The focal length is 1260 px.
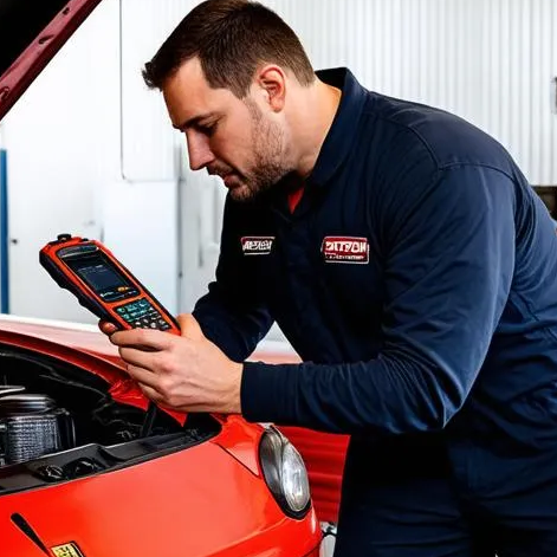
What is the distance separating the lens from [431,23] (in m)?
6.80

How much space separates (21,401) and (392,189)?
881mm

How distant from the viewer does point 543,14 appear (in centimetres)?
617

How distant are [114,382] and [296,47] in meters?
1.03

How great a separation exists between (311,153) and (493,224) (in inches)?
13.5

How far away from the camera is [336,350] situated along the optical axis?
7.12 ft

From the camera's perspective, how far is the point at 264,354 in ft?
17.6

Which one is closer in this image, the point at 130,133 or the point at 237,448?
the point at 237,448

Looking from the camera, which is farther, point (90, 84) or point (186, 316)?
point (90, 84)

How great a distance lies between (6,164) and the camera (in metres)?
9.88

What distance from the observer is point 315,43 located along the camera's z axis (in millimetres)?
7442

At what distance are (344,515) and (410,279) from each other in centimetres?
53

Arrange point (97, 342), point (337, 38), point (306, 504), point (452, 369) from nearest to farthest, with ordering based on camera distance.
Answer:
point (452, 369)
point (306, 504)
point (97, 342)
point (337, 38)

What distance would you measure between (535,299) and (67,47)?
8008 millimetres

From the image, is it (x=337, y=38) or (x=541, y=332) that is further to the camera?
(x=337, y=38)

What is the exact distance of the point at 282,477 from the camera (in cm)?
230

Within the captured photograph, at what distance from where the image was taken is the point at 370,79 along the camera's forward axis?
7.19 meters

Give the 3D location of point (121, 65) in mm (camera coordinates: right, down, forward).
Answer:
(-979, -1319, 7849)

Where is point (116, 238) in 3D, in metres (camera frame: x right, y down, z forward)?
(-1.15, -0.28, 8.86)

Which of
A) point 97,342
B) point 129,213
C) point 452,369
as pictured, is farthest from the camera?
point 129,213

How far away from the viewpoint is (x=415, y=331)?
187 cm

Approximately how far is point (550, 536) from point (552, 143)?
4.40 m

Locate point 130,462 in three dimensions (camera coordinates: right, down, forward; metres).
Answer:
(-0.26, 0.32, 2.19)
